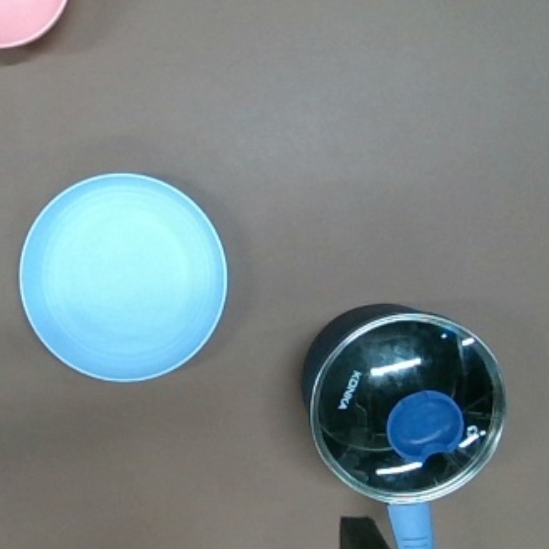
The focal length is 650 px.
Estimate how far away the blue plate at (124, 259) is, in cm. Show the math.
True size ≈ 20.0 cm
Opposite edges: (123, 174), (123, 381)
Size in pixels = 381 − 174 = 207 px
Distance = focal length × true size / size in pixels = 650 × 20.0 / 207 = 62.8 cm
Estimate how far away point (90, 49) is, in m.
0.61
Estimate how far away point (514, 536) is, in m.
0.67
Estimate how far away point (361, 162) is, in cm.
62.1
